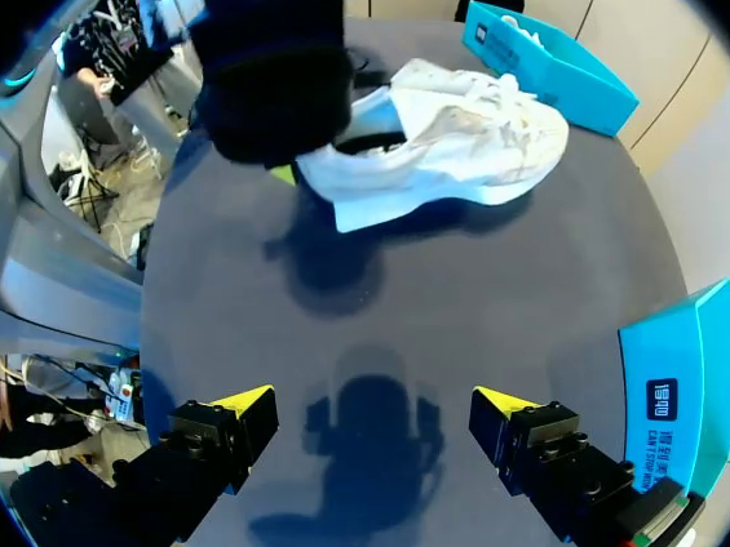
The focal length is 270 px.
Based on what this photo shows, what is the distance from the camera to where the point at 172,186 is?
34.8 cm

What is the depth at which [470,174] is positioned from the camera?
21.7cm

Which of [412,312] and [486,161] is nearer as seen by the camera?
[486,161]

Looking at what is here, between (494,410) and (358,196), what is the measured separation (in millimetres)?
194

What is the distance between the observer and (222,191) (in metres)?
0.333

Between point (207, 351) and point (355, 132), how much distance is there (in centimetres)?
27.6

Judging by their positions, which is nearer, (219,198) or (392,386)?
(392,386)

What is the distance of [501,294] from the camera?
0.271 metres

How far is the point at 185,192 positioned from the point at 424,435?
1.487 ft

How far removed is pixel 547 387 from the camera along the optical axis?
0.232 metres

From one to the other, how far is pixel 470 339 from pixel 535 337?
0.081 m

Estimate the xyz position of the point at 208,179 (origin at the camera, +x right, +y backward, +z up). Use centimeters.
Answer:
(-23.5, -34.4, 14.4)

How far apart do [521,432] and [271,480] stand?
0.265 metres

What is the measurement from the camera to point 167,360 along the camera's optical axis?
256mm

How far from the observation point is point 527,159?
21.8 centimetres

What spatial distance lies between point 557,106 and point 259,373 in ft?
2.120

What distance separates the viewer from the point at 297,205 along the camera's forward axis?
1.039 feet

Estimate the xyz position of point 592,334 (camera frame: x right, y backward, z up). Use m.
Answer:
(0.287, -0.248, -0.072)

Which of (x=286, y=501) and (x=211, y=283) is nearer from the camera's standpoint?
(x=286, y=501)

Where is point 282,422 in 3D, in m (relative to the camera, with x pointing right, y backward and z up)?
(-0.084, -0.233, -0.148)

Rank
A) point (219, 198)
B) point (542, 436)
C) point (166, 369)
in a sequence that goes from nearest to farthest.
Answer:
point (542, 436) → point (166, 369) → point (219, 198)

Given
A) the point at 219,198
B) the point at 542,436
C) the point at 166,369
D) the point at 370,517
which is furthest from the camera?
the point at 219,198

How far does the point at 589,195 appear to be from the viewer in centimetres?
32.0
